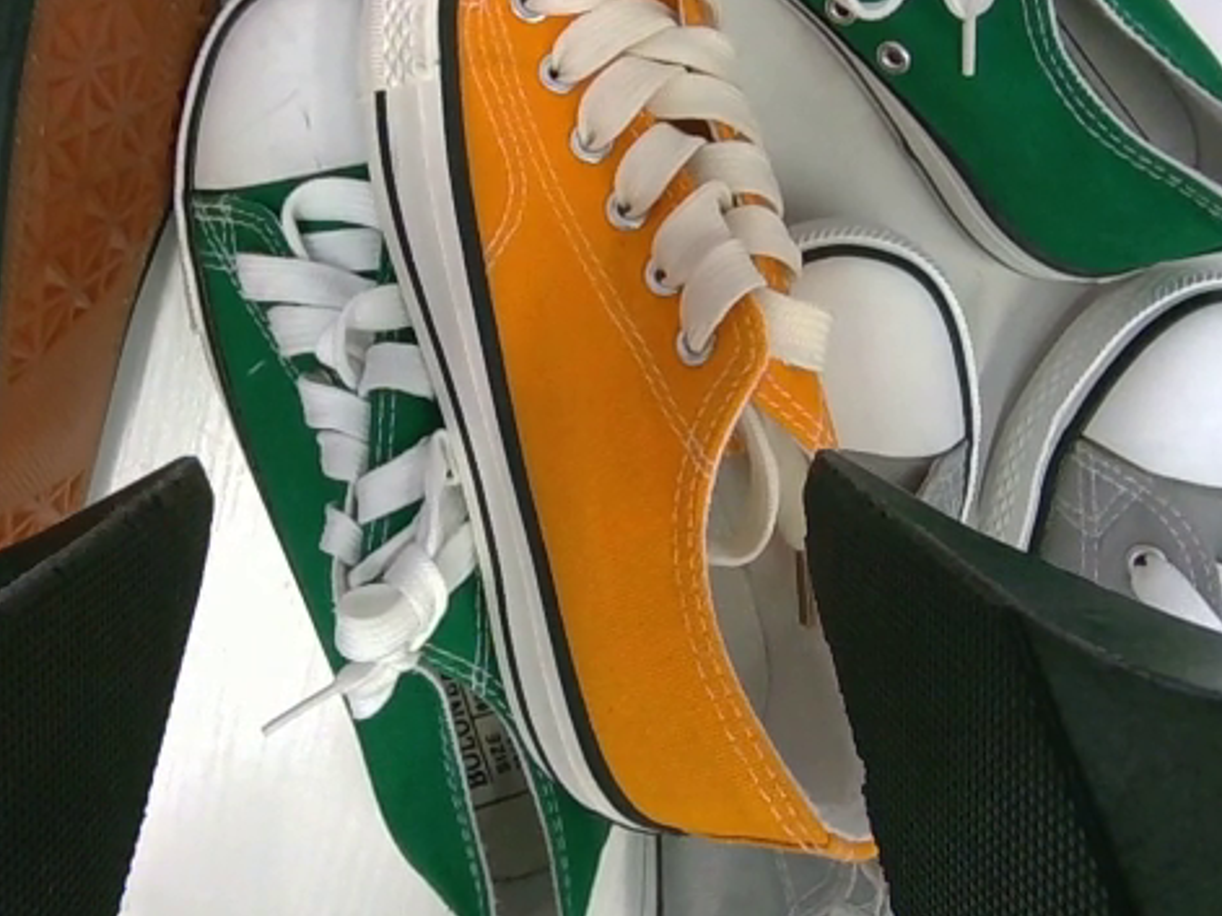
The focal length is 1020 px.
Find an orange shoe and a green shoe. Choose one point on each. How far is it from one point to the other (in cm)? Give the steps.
Orange shoe: at (595, 255), depth ≈ 21.1 cm
Green shoe: at (1093, 149), depth ≈ 23.2 cm
Difference across the image ≈ 11.9 cm
Depth difference = 23.2 − 21.1 = 2.1 cm
Distance = √(difference across the image² + depth difference²) = √(11.9² + 2.1²) = 12.1 cm
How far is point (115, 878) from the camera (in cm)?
11.4
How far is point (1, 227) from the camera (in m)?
0.202
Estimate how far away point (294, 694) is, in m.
0.295
